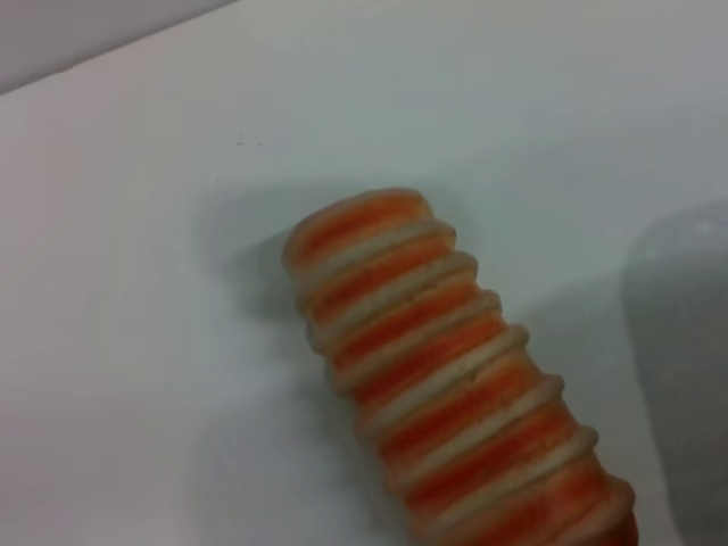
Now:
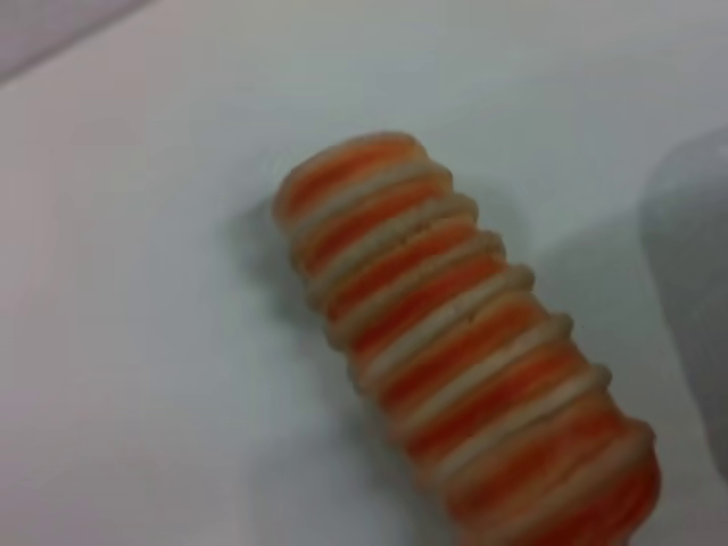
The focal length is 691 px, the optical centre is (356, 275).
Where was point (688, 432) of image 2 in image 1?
[652, 487]
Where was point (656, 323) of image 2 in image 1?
[629, 382]
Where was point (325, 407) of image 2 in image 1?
[314, 442]
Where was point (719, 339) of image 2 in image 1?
[685, 401]
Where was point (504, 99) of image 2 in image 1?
[500, 160]
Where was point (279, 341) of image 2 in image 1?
[274, 375]
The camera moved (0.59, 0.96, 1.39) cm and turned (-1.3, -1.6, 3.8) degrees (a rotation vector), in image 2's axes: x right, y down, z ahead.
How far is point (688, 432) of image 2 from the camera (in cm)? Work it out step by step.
Match in image 1: (652, 487)
Lens distortion: small
Corrected for the turn = (652, 487) rotated by (1.3, 1.6, -3.8) degrees = (686, 452)
Shift in y = 452 - 432 = 20 px
Pixels from centre = 452 - 275 = 177 px
Depth = (focal length * move down - pixels from centre * move ahead) / shift = (691 * 0.96 - 177 * 1.39) / 20 = (663.36 - 246.03) / 20 = 417.33 / 20 = 20.9 cm
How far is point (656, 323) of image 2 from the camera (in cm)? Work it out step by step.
Match in image 1: (629, 382)
Lens distortion: small
Corrected for the turn = (629, 382) rotated by (1.3, 1.6, -3.8) degrees = (657, 348)
Shift in y = 348 - 323 = 25 px
Pixels from centre = 348 - 275 = 73 px
Depth = (focal length * move down - pixels from centre * move ahead) / shift = (691 * 0.96 - 73 * 1.39) / 25 = (663.36 - 101.47) / 25 = 561.89 / 25 = 22.5 cm
